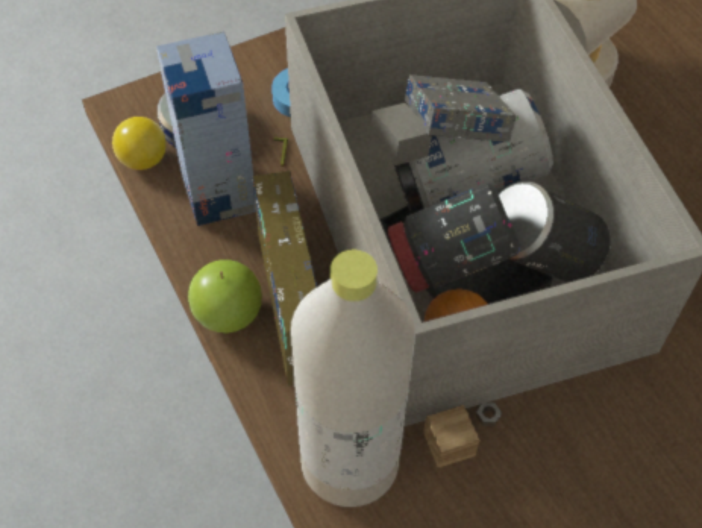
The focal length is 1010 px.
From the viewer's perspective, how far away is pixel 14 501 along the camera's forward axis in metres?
1.697

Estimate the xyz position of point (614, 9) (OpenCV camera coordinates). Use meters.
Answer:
(0.282, -0.271, 1.076)

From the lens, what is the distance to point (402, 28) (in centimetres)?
104.4

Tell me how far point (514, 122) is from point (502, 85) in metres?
0.231

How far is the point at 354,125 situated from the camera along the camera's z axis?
1.129 metres

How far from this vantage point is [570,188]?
3.469ft

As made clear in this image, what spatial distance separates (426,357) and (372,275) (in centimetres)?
19.7

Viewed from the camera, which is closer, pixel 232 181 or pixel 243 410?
pixel 243 410

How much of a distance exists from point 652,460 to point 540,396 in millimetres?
113

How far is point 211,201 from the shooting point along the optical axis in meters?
1.025

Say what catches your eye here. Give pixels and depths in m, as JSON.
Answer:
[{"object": "jar", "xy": [479, 160], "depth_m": 0.966}, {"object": "box", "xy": [282, 254], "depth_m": 0.912}]

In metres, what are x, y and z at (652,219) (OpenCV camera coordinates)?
(0.269, -0.040, 0.902)

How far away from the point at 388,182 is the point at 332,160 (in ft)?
0.514

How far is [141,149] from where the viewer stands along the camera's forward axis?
1.052 m

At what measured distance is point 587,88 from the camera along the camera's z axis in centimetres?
96.1

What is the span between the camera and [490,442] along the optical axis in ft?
3.020
